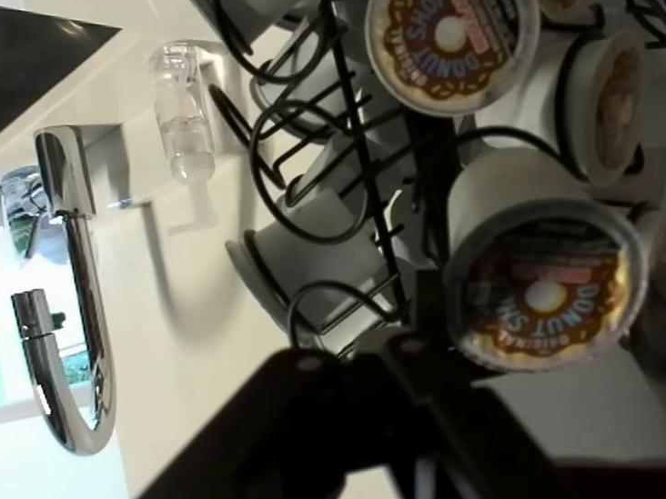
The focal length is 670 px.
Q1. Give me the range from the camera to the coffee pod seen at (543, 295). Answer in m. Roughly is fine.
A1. 0.14 metres from the camera.

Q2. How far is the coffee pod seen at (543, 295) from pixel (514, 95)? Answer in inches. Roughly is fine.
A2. About 4 inches, straight-line.

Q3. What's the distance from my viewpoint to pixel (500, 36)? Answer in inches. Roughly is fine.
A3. It's roughly 7 inches from the lens.

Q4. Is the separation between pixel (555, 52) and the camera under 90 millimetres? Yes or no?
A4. No.

